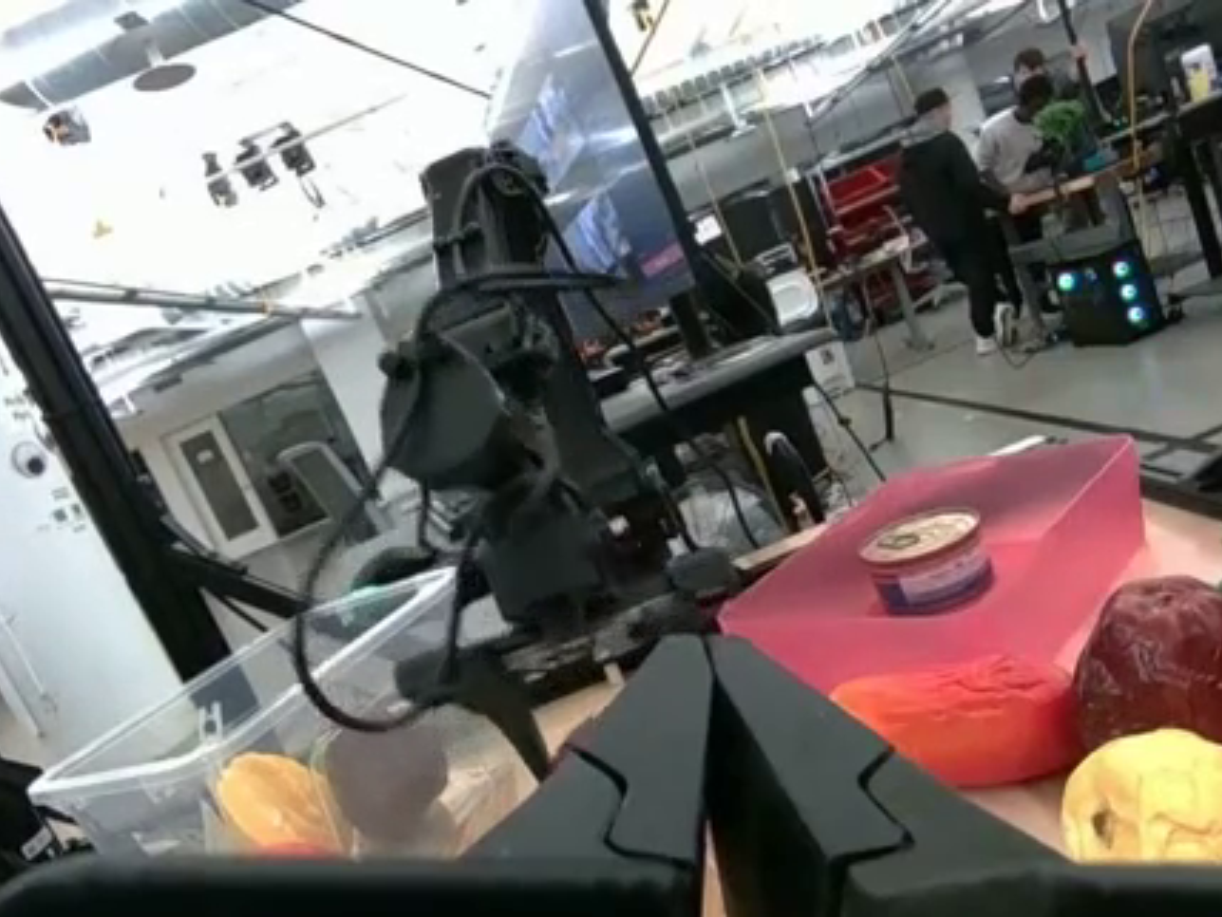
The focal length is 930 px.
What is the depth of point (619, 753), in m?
0.074
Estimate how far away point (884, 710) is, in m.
0.436
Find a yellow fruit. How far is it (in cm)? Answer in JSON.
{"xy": [1175, 798], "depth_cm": 29.3}
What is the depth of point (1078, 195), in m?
4.272
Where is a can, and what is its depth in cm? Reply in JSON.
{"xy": [930, 565], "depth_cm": 60.6}
